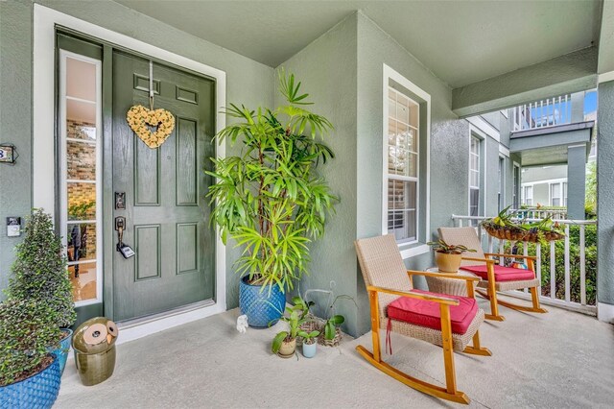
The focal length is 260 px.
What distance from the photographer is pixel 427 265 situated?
10.7ft

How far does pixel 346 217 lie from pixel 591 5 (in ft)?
8.52

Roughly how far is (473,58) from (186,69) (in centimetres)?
306

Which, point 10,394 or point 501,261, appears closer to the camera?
point 10,394

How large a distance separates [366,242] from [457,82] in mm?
2853

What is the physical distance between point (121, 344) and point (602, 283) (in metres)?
4.42

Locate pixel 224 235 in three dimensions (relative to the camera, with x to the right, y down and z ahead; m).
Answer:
(-0.69, 0.26, 2.19)

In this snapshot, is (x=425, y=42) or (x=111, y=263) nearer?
(x=111, y=263)

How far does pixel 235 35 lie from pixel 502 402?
3.42m

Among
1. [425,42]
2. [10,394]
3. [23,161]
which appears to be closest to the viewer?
[10,394]

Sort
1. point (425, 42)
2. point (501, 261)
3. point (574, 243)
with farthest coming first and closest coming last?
1. point (574, 243)
2. point (501, 261)
3. point (425, 42)

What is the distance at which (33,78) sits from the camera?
1.77 m

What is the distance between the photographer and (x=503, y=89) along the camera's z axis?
326 centimetres

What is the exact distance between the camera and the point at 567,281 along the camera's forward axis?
9.57ft

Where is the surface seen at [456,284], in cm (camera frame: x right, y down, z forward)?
(137, 73, 240)

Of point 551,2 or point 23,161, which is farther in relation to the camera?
point 551,2

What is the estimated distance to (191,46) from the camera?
2494 millimetres

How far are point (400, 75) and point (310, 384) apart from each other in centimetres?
286

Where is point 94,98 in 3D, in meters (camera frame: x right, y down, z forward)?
(-1.69, -0.84, 2.09)

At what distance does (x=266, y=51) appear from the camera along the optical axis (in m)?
2.77

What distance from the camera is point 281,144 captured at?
2227 mm

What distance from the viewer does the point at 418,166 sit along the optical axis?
320 centimetres

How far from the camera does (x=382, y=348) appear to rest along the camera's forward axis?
2.05 m
